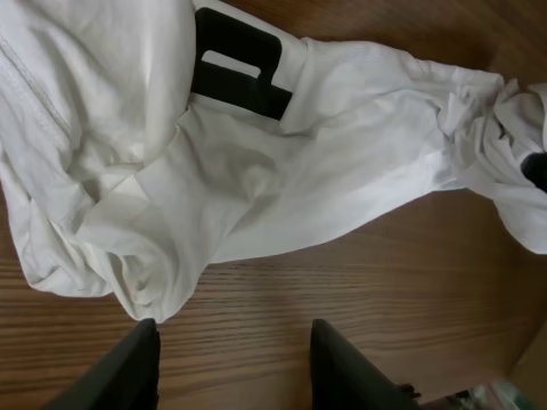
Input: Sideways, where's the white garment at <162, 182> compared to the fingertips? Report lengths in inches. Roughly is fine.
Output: Left: 2 in.
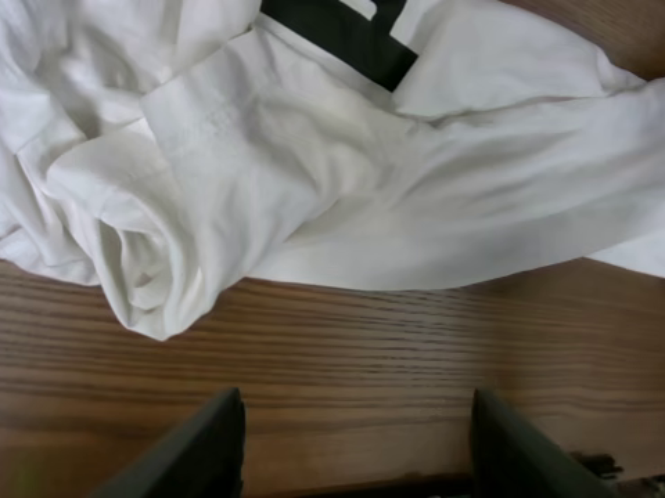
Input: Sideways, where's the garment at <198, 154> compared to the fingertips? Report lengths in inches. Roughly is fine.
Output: Left: 2 in.
